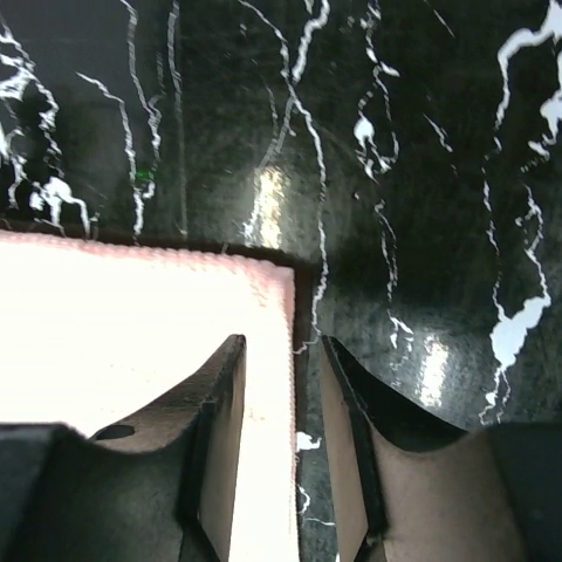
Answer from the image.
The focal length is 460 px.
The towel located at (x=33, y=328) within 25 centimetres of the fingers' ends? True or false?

True.

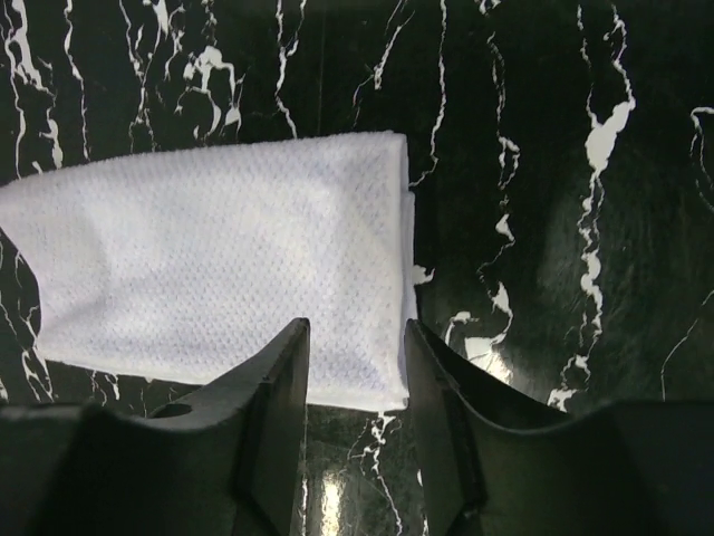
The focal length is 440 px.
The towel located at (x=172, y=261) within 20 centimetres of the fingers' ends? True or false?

True.

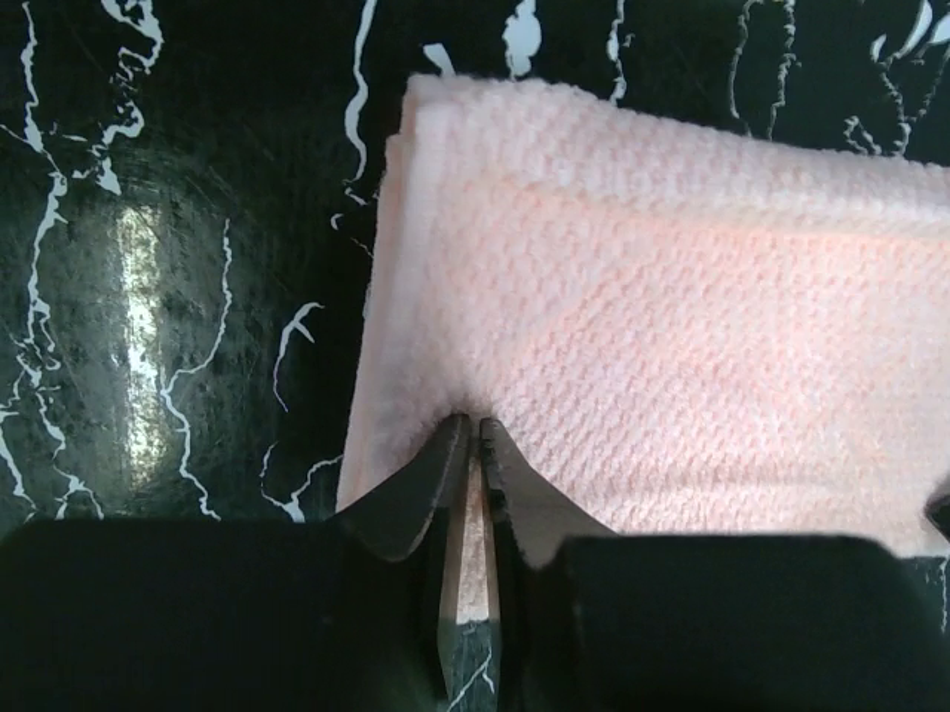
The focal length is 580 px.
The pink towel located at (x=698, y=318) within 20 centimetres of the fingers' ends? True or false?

True.

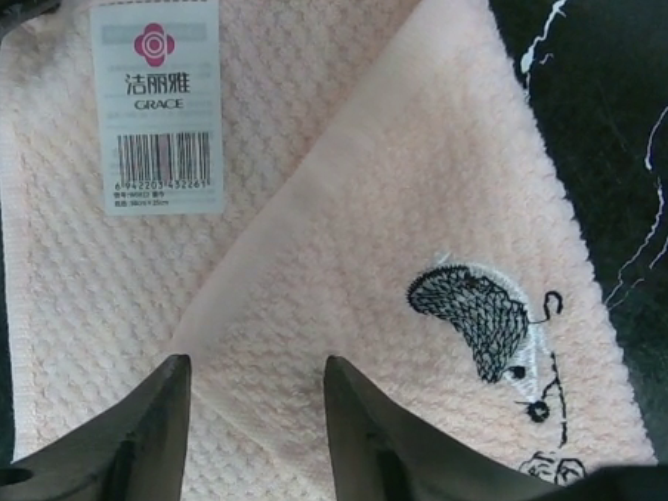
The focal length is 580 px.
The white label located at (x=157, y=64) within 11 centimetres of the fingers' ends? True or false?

True.

